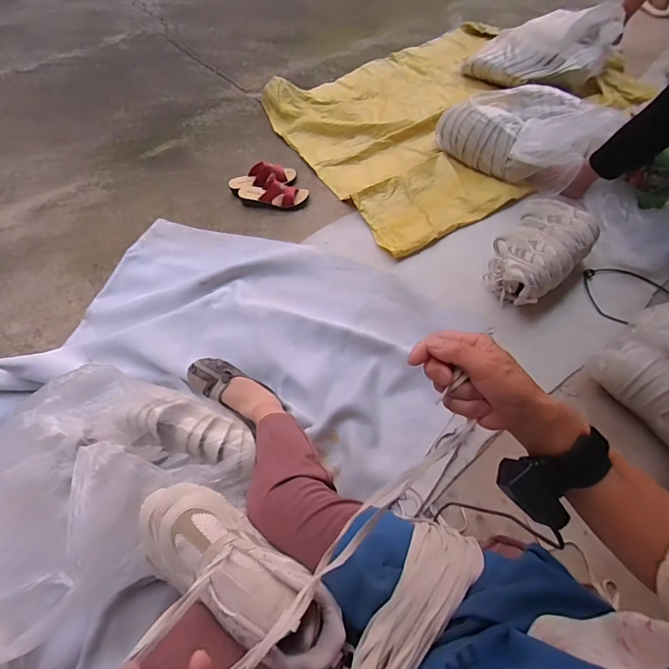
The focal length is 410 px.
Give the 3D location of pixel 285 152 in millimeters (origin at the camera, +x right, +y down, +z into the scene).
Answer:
(-187, -698, 1560)

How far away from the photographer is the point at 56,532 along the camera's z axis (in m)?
0.727

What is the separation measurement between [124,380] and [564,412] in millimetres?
786

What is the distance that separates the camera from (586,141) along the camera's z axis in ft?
4.392

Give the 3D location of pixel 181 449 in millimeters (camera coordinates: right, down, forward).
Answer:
(-287, 215, 781)

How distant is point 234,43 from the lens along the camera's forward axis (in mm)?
2184

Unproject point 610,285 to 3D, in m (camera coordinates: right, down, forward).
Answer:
(0.779, -0.140, 1.144)

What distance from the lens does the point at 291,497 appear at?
1.723 ft

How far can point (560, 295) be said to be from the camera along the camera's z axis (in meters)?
1.198

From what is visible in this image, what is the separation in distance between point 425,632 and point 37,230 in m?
1.606

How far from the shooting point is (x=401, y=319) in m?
1.122

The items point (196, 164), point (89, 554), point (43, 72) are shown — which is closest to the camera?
point (89, 554)

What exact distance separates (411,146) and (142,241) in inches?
40.92

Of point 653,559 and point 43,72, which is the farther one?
point 43,72

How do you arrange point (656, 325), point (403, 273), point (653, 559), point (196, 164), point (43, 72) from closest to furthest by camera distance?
1. point (653, 559)
2. point (656, 325)
3. point (403, 273)
4. point (196, 164)
5. point (43, 72)

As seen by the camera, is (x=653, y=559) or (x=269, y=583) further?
(x=269, y=583)

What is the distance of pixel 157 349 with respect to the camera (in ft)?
3.421

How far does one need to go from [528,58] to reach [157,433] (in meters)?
1.932

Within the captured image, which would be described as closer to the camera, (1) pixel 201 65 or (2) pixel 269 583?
(2) pixel 269 583

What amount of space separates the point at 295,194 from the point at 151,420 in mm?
878

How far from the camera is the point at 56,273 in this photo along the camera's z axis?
1273mm

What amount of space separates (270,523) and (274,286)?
737 millimetres

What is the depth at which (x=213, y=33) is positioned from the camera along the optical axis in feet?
7.500
